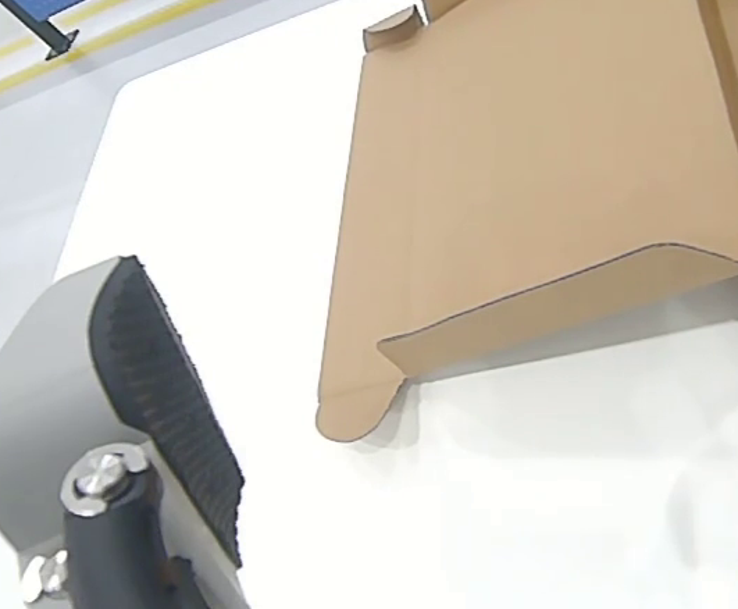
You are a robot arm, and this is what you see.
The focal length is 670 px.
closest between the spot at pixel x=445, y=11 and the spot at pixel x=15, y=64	spot at pixel x=445, y=11
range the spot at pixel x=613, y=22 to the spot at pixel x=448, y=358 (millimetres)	224
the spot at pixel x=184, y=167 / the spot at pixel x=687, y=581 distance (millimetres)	525
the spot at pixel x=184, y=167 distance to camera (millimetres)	630
